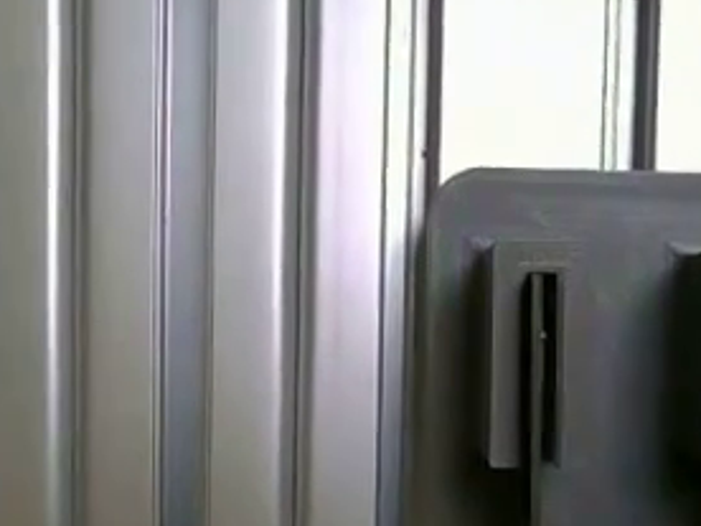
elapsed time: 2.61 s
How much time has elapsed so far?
2.61 s
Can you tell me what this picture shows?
A close-up of a dark grey piece with rounded corners and a raised, slotted block, against a silvery surface with long parallel grooves.
Depth-wise, which is further back, the point at (537, 506) or the spot at (102, 405)?
the spot at (102, 405)
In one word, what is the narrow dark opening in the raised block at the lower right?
Slot
